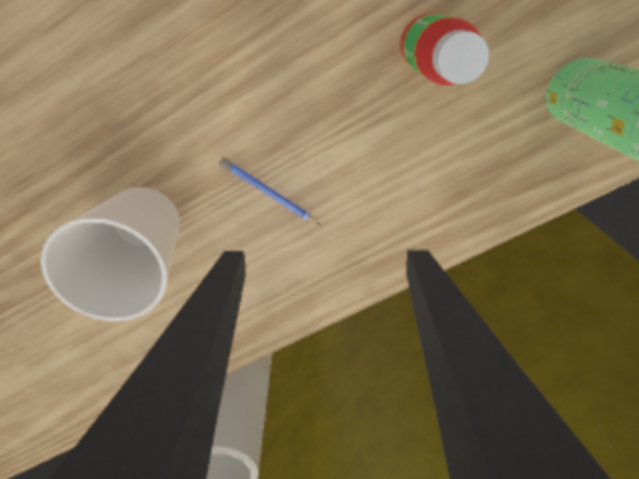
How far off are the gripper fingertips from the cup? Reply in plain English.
Measured from the fingertips, the cup is 293 millimeters away.
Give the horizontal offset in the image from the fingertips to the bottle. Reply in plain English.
Taken left-right from the claw, the bottle is located 71 millimeters to the right.
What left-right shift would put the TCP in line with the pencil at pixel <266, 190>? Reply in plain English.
The lateral offset of the pencil at pixel <266, 190> from the gripper fingertips is 50 millimeters to the left.
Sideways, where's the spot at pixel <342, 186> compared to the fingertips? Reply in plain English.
Centering the tool tip on the spot at pixel <342, 186> calls for a sideways translation of 17 millimeters to the right.
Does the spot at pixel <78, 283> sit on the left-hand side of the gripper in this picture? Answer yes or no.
yes
